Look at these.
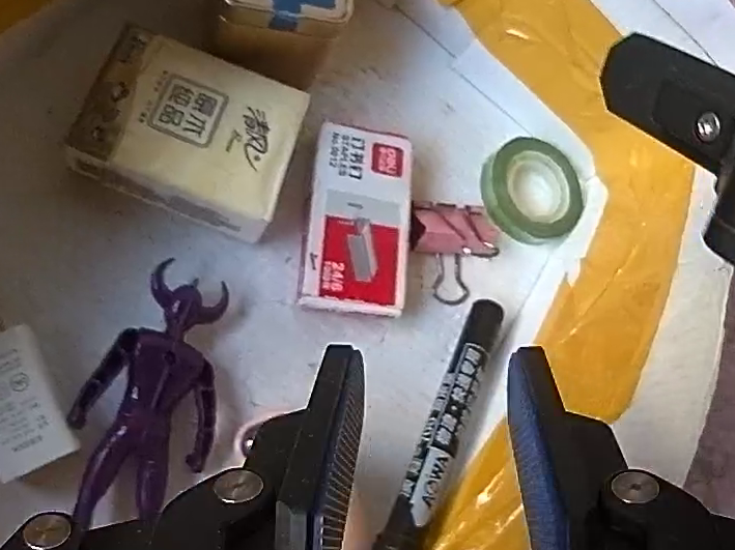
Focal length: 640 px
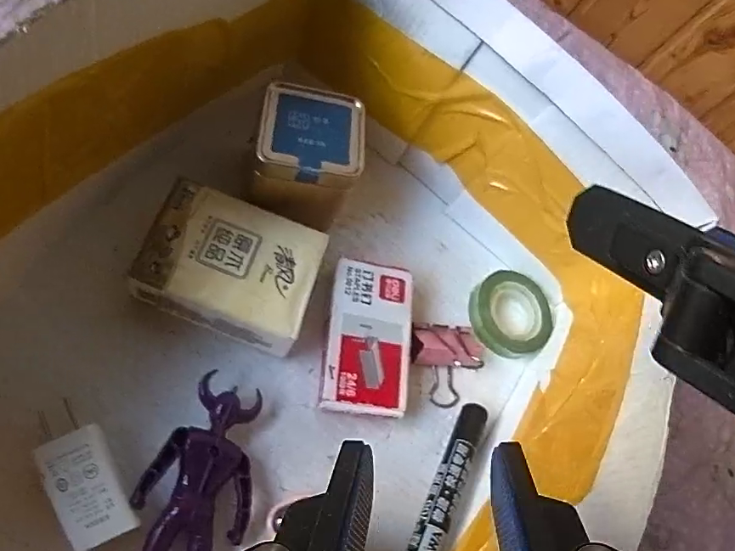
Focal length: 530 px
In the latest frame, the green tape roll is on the right.
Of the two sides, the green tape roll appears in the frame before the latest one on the right.
